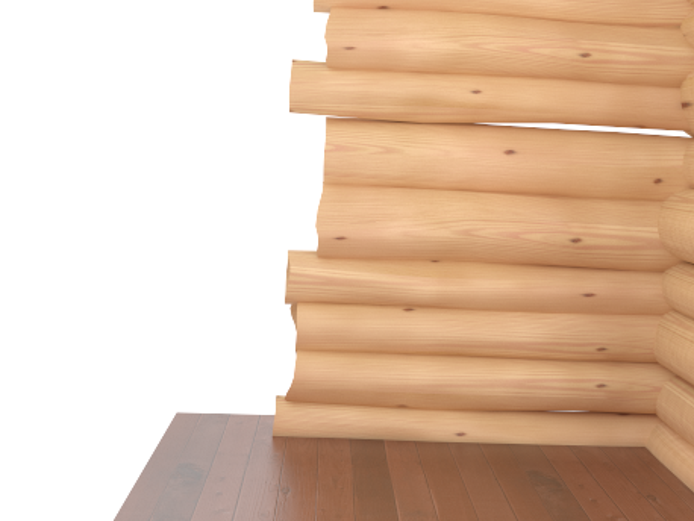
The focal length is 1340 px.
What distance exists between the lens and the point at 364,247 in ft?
27.0

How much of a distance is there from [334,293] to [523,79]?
1765mm

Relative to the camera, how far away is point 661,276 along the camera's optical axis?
8.33 metres

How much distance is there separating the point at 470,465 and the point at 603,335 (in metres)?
1.29

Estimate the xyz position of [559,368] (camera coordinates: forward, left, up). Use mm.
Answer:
(8375, -1333, -680)

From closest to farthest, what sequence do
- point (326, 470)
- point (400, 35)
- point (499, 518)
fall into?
point (499, 518)
point (326, 470)
point (400, 35)

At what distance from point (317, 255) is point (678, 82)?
249 cm

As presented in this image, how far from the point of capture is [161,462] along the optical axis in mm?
7627

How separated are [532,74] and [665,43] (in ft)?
2.80

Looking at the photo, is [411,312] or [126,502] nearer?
[126,502]

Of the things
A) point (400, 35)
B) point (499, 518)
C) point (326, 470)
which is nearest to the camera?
point (499, 518)

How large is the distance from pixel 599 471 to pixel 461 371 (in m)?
1.12

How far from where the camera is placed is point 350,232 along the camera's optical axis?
8193 mm

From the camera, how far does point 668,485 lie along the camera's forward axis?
7.40 metres

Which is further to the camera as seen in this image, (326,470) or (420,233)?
(420,233)

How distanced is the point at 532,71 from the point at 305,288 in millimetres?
1934

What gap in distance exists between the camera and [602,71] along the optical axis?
8181 mm

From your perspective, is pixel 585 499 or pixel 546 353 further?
pixel 546 353

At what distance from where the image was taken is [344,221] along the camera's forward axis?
8.21 m

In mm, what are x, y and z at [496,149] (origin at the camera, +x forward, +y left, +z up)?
(8256, -922, 689)

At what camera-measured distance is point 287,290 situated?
8318mm

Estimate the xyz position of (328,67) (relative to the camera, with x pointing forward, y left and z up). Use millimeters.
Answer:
(8227, 114, 1182)

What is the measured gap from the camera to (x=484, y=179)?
27.2 feet
